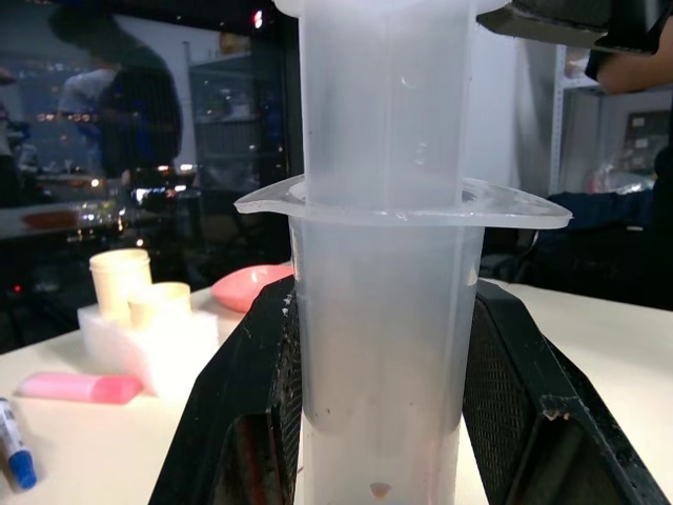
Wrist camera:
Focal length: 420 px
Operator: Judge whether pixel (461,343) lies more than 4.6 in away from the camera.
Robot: No.
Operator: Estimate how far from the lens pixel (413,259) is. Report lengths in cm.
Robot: 7.1 cm.
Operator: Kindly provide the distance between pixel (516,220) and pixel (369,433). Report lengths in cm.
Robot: 4.9 cm.
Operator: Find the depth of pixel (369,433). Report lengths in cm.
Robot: 8.2 cm.
